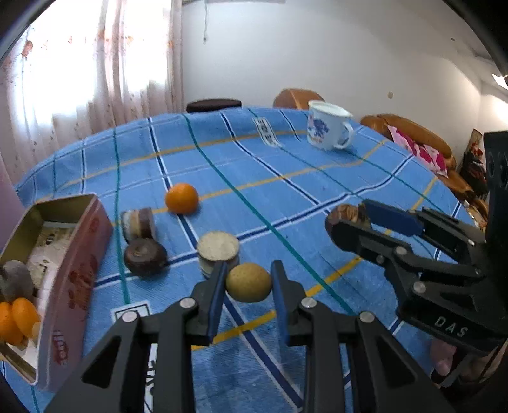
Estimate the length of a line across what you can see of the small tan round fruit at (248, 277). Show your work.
Real size ≈ 2.3 cm
Endpoints: (248, 262), (248, 302)
Apparent size = 302 - 262 = 40 px
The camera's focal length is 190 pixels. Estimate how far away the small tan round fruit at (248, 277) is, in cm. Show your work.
Distance from the camera = focal length * real size / apparent size = 190 * 2.3 / 40 = 10.9 cm
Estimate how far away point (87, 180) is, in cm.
25.5
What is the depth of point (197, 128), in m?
0.347
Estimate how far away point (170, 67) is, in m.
1.539
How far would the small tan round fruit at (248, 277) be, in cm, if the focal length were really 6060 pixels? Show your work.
Distance from the camera = focal length * real size / apparent size = 6060 * 2.3 / 40 = 348.4 cm
